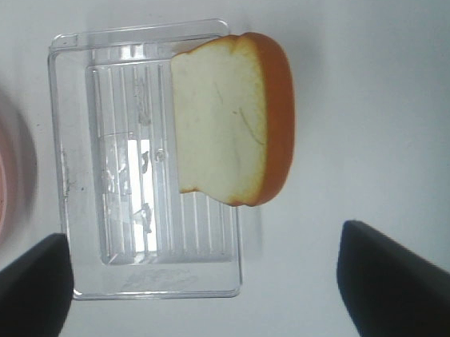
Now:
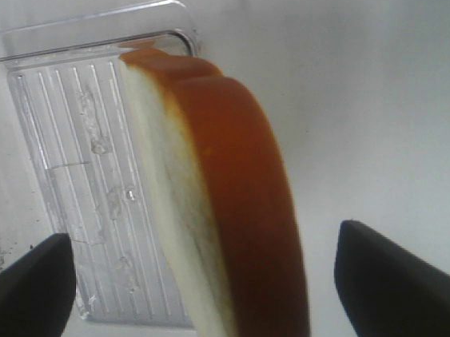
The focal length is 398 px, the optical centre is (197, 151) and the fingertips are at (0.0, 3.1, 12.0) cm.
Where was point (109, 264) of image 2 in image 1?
[132, 211]
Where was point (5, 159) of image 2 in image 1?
[69, 129]
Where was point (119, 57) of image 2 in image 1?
[171, 56]
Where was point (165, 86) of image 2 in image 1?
[235, 38]
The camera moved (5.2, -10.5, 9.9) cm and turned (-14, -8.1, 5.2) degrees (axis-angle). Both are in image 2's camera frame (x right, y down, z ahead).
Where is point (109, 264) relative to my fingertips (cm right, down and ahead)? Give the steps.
In image 1: (132, 211)
Lens distortion: small
With the camera's turn undone = (132, 211) rotated by (14, 8.1, -5.2) degrees = (191, 116)
Shift in y = 116 − 264 = -148 px
Pixels from centre = 116 − 151 = -35 px
Depth = (focal length × move down − pixels from centre × move ahead) / shift = (398 × (-10.5) − (-35) × 9.9) / (-148) = (-4179 − (-346.5)) / (-148) = -3832.5 / (-148) = 25.9 cm
Right of the camera = (x − centre x) × depth / focal length = (109 − 197) × 25.9 / 398 = -5.7 cm
Down from the camera = (y − centre y) × depth / focal length = (264 − 151) × 25.9 / 398 = 7.4 cm
From the fingertips = (right, down, depth) − fingertips = (-5.7, 7.4, 25.9) − (0.0, 3.1, 12.0) = (-5.7, 4.3, 13.9) cm
Would closing now pinch that exact spot? no
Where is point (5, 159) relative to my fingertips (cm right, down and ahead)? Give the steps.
In image 1: (69, 129)
Lens distortion: small
With the camera's turn undone = (69, 129) rotated by (14, 8.1, -5.2) degrees = (119, 40)
Shift in y = 40 − 159 = -119 px
Pixels from centre = 40 − 151 = -111 px
Depth = (focal length × move down − pixels from centre × move ahead) / shift = (398 × (-10.5) − (-111) × 9.9) / (-119) = (-4179 − (-1098.9)) / (-119) = -3080.1 / (-119) = 25.9 cm
Right of the camera ≈ -12.3 cm
Down from the camera ≈ 0.5 cm
From the fingertips = (right, down, depth) − fingertips = (-12.3, 0.5, 25.9) − (0.0, 3.1, 12.0) = (-12.3, -2.6, 13.9) cm
Would closing now pinch that exact spot? no
